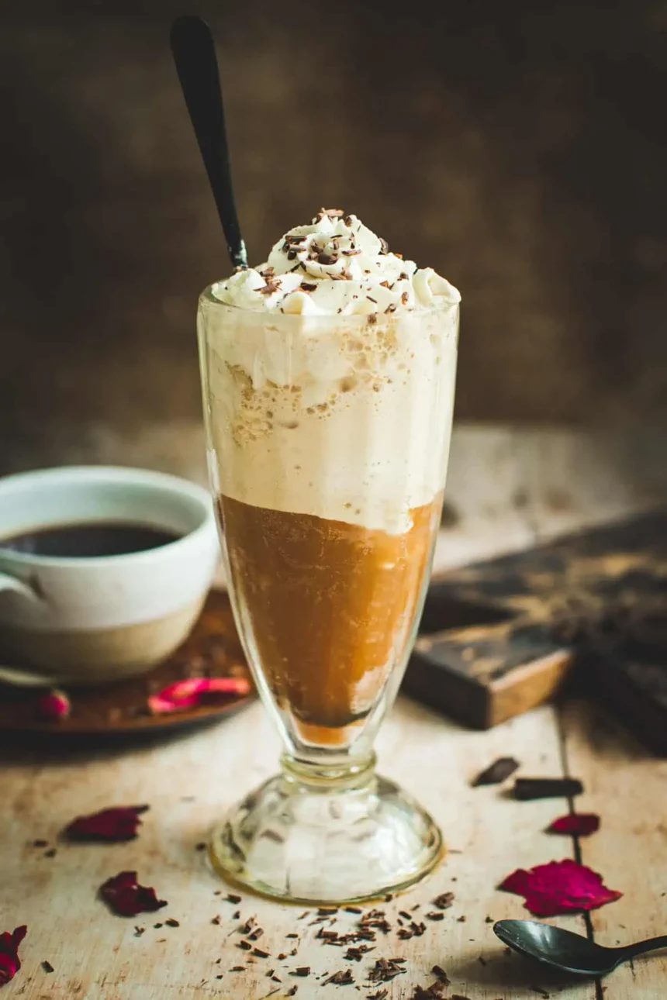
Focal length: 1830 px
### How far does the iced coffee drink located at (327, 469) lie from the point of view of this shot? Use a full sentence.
Seen from the camera, the iced coffee drink located at (327, 469) lies at a depth of 54.6 cm.

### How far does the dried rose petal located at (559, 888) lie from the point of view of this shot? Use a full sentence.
Seen from the camera, the dried rose petal located at (559, 888) lies at a depth of 57.1 cm.

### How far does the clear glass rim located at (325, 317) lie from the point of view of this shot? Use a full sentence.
Seen from the camera, the clear glass rim located at (325, 317) lies at a depth of 53.4 cm.

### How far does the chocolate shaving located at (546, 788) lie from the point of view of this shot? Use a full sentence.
Seen from the camera, the chocolate shaving located at (546, 788) lies at a depth of 63.9 cm.

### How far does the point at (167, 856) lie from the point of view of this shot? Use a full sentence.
Seen from the camera, the point at (167, 856) lies at a depth of 60.1 cm.

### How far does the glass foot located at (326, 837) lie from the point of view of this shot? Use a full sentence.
Seen from the camera, the glass foot located at (326, 837) lies at a depth of 59.8 cm.

